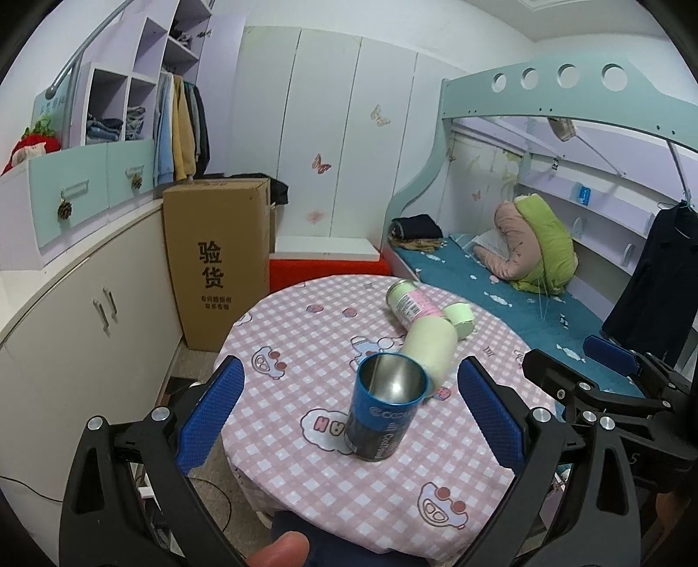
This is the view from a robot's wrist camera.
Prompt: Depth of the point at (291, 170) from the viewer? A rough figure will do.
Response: approx. 1.6 m

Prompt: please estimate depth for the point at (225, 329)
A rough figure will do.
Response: approx. 1.2 m

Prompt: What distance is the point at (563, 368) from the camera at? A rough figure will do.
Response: approx. 0.1 m

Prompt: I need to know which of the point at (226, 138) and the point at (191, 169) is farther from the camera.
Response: the point at (226, 138)

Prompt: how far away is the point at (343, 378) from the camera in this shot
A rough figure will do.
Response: approx. 0.4 m

